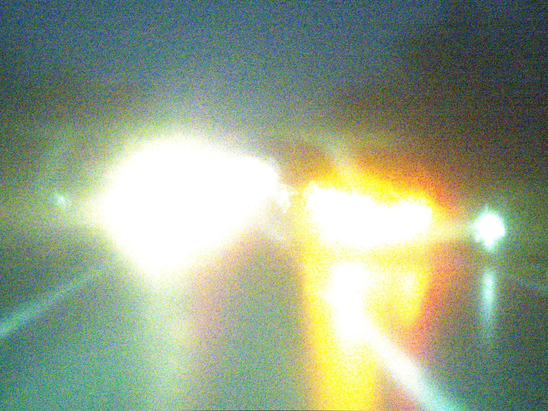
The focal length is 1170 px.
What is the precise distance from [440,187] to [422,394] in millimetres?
16473

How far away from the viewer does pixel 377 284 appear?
2488 centimetres

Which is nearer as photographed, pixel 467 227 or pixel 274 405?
pixel 274 405

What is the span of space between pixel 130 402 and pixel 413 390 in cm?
214

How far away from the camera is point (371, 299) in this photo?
81.9ft

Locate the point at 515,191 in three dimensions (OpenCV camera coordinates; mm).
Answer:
(5518, -308, 26852)

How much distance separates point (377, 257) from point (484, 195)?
3.63 meters

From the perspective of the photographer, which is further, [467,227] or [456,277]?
[467,227]

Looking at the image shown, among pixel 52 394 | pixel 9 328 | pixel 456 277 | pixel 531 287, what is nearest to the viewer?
pixel 52 394

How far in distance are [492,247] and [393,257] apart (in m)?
3.17

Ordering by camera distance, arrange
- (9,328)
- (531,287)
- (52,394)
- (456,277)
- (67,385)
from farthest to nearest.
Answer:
(531,287), (456,277), (9,328), (67,385), (52,394)

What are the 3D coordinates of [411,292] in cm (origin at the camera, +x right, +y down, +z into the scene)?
(290, 183, 2481)

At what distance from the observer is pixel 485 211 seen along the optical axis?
88.4 ft

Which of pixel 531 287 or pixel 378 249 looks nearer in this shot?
pixel 378 249

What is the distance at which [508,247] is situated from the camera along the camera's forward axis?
26882mm

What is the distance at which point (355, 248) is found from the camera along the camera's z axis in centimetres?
2494

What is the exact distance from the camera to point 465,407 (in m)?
7.86

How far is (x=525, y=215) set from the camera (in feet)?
87.9

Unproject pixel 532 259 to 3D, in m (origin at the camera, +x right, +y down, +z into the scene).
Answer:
(5.86, 1.22, 26.73)

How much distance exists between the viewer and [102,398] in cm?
830

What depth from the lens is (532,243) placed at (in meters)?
26.8

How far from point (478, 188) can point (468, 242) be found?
4.16 ft

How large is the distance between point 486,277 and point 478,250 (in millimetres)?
654
